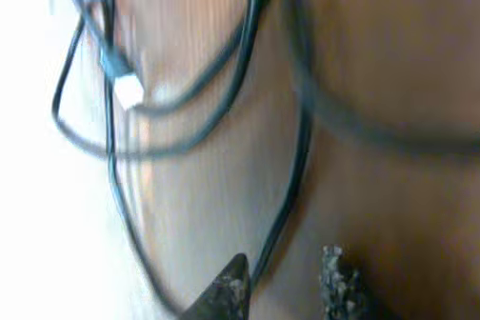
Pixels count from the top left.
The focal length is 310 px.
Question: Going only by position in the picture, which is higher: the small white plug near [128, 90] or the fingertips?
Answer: The small white plug near [128, 90] is higher in the picture.

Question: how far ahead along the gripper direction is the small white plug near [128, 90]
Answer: About 12.6 cm along the axis.

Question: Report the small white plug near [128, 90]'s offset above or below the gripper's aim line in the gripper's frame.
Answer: The gripper should go 3.6 cm up.

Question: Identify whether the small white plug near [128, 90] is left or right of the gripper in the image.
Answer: I'm going with left.

